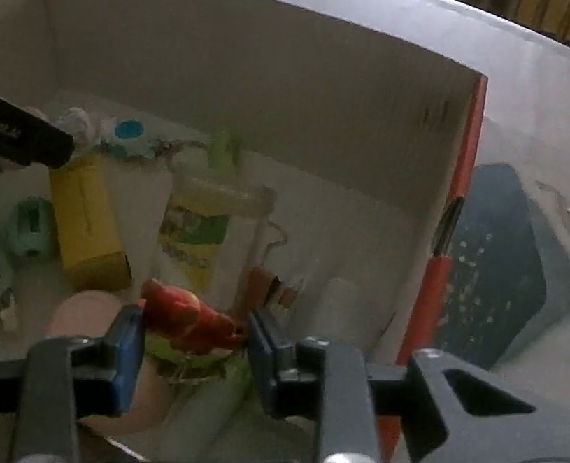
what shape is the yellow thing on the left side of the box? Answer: a rectangular block
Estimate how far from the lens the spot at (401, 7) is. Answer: 0.478 m
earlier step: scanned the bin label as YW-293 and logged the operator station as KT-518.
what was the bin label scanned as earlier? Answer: the bin label was scanned as YW-293.
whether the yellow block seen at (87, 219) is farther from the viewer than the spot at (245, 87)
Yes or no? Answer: No
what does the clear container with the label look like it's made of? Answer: it looks like it's made of clear plastic.
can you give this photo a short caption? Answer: a gripper holds a small red object over a white box of assorted items.
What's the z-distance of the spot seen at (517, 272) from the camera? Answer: 0.300 m
